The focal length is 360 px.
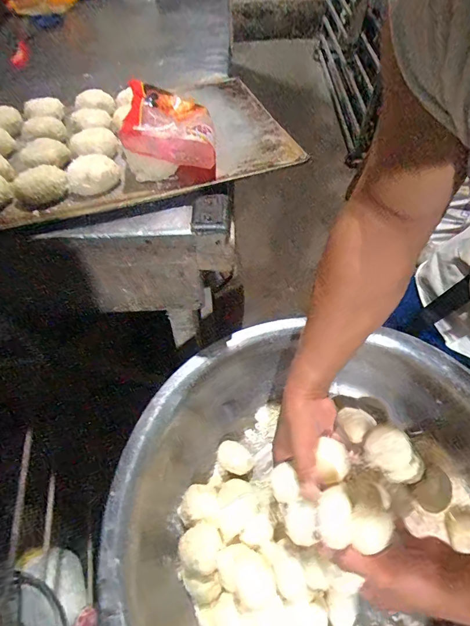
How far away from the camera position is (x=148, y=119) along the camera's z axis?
0.458 meters

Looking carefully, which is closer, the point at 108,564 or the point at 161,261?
the point at 108,564

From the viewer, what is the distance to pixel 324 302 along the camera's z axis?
414 millimetres

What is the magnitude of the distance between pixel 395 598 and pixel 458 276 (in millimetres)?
408

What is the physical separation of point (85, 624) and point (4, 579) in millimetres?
194

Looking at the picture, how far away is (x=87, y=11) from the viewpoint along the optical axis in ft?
2.936

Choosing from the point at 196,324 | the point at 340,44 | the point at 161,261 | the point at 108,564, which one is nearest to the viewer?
the point at 108,564

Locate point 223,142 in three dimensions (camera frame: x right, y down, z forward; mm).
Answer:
(-16, -246, 516)

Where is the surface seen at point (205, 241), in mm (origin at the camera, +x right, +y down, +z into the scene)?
(-35, -85, 425)

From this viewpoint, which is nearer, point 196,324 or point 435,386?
point 435,386

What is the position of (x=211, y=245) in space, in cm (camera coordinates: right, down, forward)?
(-2.8, -8.1, 43.1)

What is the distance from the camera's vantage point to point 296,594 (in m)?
0.420

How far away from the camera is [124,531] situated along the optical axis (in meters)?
0.390

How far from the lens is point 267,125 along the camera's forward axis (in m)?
0.523

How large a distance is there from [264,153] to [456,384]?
1.321ft

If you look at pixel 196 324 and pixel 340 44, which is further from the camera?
pixel 340 44

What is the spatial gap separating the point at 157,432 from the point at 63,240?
0.266 m

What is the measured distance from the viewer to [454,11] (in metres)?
0.194

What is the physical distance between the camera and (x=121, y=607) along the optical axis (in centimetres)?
34.3

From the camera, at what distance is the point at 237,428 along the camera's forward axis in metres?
0.581

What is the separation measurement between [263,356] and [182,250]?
20.9cm

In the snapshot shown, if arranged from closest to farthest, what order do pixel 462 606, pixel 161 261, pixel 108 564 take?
pixel 462 606 < pixel 108 564 < pixel 161 261

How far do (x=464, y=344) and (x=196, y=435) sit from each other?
40.9cm
